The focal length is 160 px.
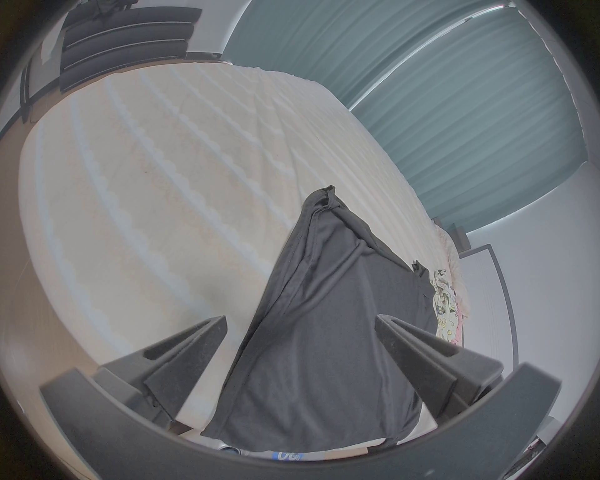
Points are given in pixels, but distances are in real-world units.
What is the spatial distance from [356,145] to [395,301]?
0.597 metres

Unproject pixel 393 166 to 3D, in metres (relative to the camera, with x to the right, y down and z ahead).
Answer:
(0.664, -0.517, 0.980)

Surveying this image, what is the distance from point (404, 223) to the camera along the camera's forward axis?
56.9 centimetres

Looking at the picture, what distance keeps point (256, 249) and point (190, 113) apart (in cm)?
25.6

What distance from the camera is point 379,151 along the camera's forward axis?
86.7 cm

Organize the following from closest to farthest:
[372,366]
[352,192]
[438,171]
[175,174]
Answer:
[175,174], [372,366], [352,192], [438,171]

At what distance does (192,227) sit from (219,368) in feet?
0.470

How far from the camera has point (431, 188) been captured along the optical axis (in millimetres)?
1278

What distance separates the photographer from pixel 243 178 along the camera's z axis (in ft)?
0.699

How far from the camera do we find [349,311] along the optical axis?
0.231 meters

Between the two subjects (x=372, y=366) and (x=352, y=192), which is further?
(x=352, y=192)

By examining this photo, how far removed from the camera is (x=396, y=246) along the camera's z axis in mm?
432

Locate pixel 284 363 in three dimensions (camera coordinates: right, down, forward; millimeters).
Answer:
(-16, 134, 148)

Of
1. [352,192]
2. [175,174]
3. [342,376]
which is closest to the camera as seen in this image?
[175,174]

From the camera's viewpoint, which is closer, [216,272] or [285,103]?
[216,272]

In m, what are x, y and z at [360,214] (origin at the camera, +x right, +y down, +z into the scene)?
(0.142, -0.060, 0.364)

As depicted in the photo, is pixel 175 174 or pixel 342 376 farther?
pixel 342 376

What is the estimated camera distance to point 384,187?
1.897ft

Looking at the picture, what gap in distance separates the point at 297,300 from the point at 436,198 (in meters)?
1.856

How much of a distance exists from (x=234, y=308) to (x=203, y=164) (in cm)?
18.3

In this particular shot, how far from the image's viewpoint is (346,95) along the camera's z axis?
107.0 cm

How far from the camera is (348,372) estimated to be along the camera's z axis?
0.614 feet

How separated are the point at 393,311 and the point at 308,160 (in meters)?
0.377
